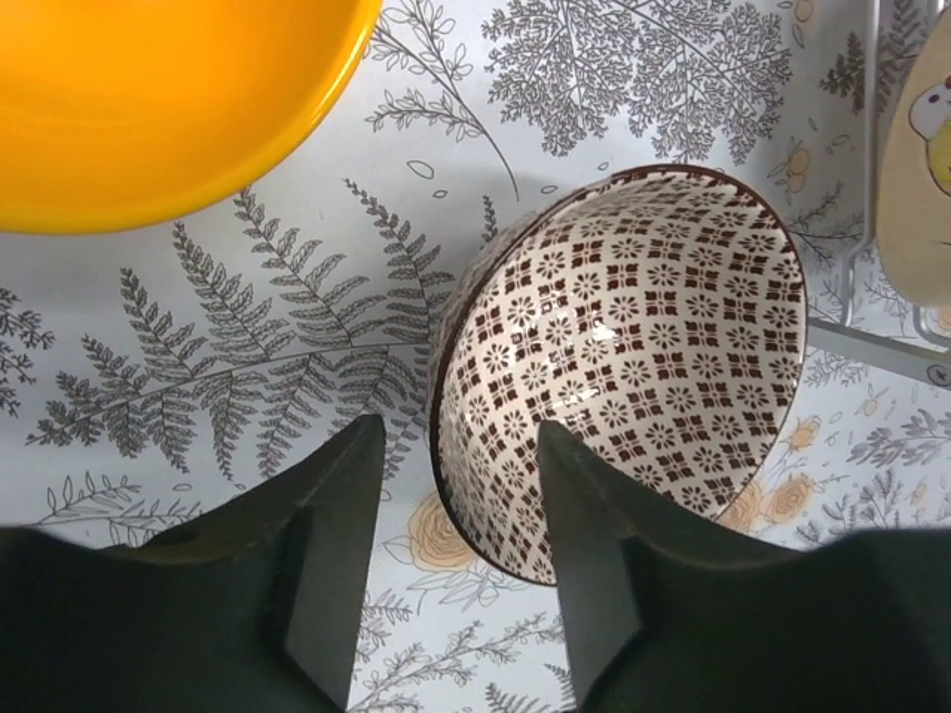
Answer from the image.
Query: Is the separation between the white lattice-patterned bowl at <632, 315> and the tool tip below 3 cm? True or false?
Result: False
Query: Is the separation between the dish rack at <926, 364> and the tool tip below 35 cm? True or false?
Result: True
